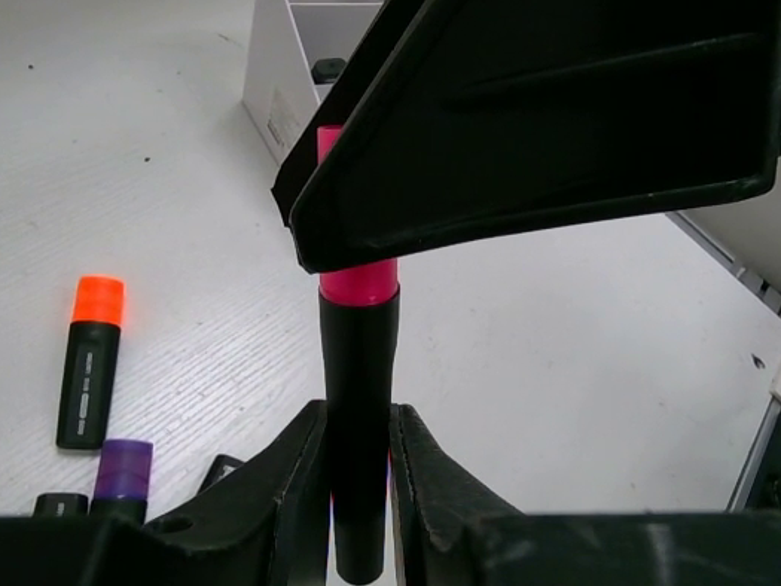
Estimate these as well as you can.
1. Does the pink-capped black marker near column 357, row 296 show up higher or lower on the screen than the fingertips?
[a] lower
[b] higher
b
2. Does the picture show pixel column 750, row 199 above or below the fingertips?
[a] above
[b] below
a
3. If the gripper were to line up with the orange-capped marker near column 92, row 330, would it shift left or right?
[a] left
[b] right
a
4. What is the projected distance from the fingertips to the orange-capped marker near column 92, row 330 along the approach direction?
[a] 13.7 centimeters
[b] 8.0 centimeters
a
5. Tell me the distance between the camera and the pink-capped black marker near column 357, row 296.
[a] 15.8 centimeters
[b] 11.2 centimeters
b
